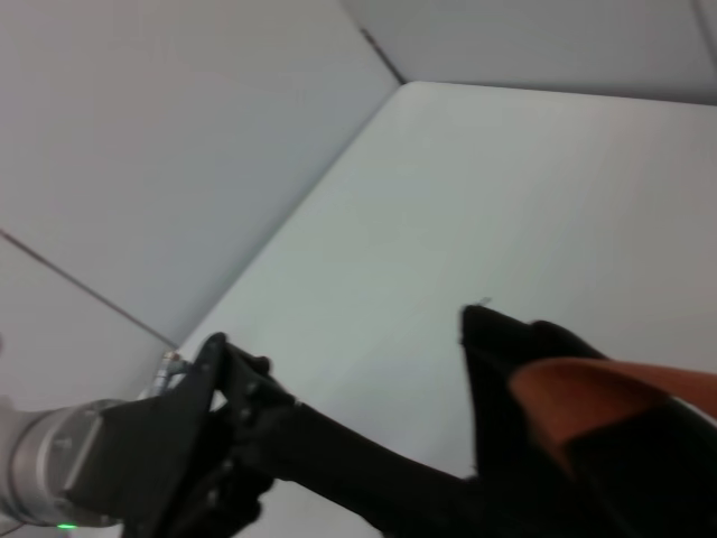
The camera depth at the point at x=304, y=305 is 640 millimeters.
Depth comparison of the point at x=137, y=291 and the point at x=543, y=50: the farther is the point at x=137, y=291.
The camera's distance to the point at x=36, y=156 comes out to 639 millimeters.
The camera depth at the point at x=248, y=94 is 744 millimeters.
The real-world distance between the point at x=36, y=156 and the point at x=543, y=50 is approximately 469 millimeters.
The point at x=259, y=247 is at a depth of 793 millimeters.
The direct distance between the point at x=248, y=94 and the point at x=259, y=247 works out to 172 millimeters.
